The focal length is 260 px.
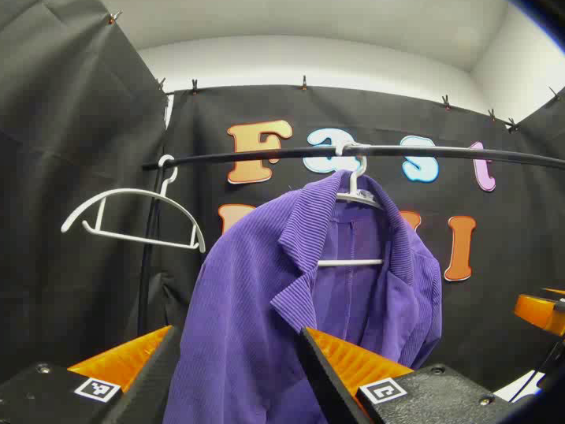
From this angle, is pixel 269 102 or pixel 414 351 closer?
pixel 414 351

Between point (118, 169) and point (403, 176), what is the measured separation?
1.07m

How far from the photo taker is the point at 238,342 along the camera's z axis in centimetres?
19.5

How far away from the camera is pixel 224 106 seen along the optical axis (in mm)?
1032

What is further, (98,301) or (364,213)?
(98,301)

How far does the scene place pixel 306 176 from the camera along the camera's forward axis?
36.61 inches

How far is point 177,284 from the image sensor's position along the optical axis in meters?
0.92

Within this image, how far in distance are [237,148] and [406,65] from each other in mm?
2032

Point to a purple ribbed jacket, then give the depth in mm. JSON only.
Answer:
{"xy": [250, 320], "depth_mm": 199}

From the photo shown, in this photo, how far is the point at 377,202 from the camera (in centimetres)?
34.0

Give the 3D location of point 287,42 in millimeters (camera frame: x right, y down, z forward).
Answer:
(136, -1971, 2041)

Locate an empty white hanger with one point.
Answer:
(133, 218)

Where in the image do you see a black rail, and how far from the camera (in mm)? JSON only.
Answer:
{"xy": [448, 153], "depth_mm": 306}

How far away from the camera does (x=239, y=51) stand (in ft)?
6.43

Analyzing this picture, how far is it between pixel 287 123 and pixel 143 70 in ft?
2.15

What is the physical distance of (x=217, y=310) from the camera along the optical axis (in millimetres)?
190

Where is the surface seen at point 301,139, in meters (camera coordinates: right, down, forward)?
(0.082, -0.327, 0.963)

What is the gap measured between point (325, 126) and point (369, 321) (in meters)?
0.88

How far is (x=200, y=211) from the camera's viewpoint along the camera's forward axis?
0.96m
